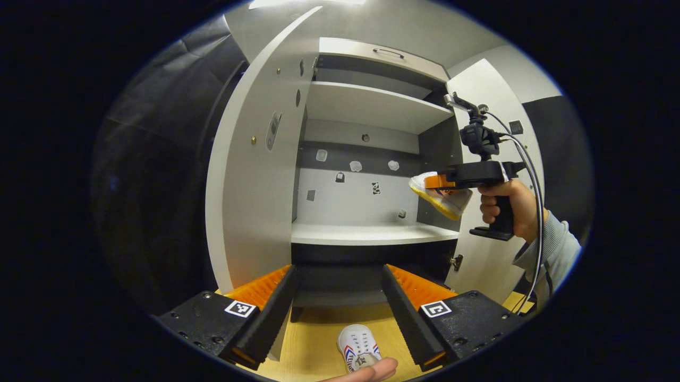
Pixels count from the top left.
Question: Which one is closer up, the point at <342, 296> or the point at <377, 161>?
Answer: point at <342, 296>

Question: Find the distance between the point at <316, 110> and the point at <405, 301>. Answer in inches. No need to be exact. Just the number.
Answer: 24

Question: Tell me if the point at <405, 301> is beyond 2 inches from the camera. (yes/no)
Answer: yes

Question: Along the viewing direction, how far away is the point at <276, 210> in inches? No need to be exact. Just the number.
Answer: 8

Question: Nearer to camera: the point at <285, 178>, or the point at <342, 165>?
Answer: point at <285, 178>

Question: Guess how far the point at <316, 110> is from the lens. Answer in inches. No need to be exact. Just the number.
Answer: 21

